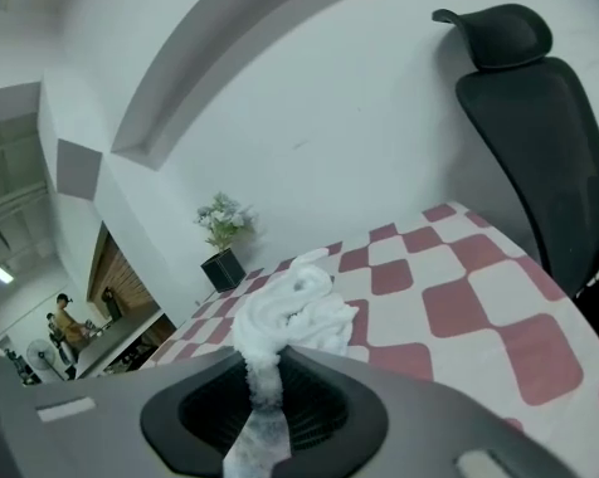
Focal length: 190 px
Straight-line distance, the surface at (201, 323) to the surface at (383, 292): 45 centimeters.
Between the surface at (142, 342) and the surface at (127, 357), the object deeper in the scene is the surface at (142, 342).
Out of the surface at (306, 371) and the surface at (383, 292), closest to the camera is the surface at (306, 371).
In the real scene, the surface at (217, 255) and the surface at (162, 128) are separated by 56 centimeters, point to point.
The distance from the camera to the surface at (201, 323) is 44 centimeters.
